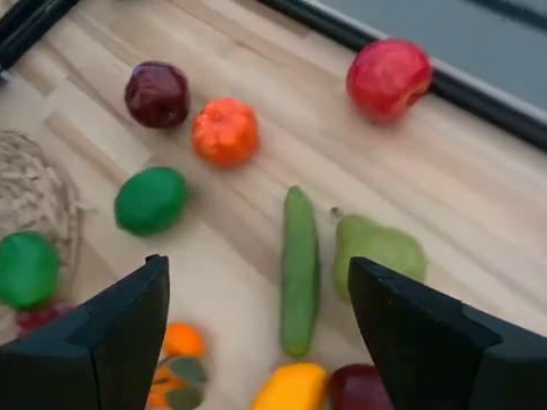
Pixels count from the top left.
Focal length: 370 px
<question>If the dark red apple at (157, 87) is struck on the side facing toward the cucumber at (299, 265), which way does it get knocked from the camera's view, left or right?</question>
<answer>left</answer>
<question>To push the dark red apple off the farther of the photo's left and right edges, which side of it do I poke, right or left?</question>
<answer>left</answer>
